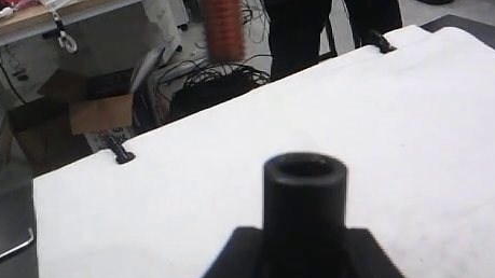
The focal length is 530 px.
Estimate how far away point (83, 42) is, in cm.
213.5
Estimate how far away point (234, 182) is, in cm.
57.6
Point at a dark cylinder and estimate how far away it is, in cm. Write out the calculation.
Location: (304, 226)
Edges: (264, 241), (341, 242)
Apparent span = √((341 - 264)² + (242 - 241)²) = 77 px
True span ≈ 1.6 cm
Depth = focal length · true span / apparent span = 530 · 1.6 / 77 = 11.0 cm
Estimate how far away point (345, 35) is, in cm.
279.8
